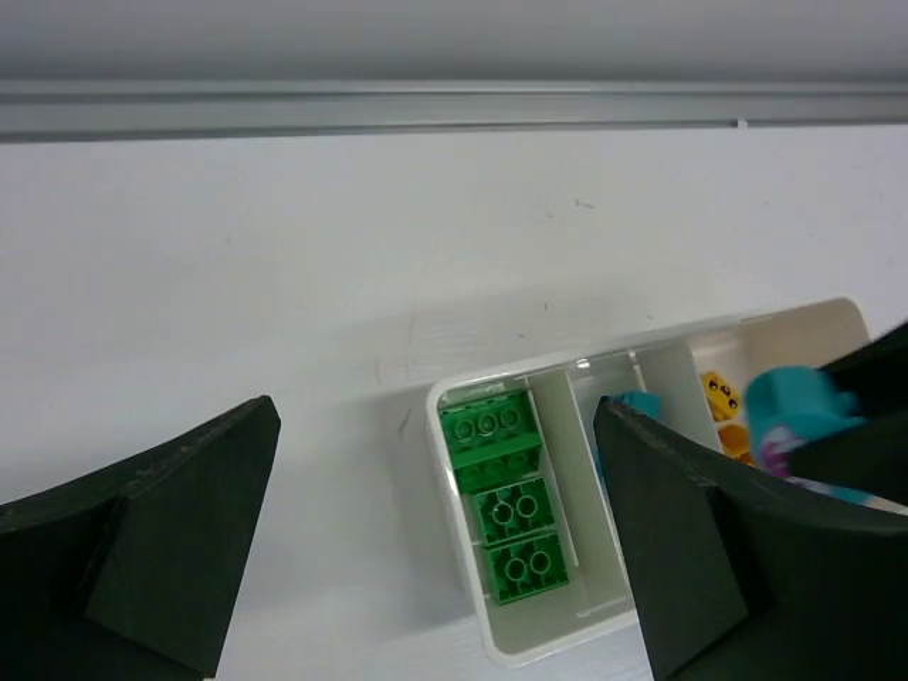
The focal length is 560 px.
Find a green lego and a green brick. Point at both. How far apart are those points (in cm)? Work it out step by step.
Green lego: pixel (525, 568), depth ≈ 33.8 cm
Green brick: pixel (493, 439), depth ≈ 36.1 cm
Difference across the image ≈ 7.7 cm
Depth difference = 36.1 − 33.8 = 2.3 cm
Distance = √(difference across the image² + depth difference²) = √(7.7² + 2.3²) = 8.0 cm
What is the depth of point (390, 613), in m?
0.34
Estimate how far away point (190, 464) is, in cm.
10.2
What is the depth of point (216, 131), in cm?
38.5
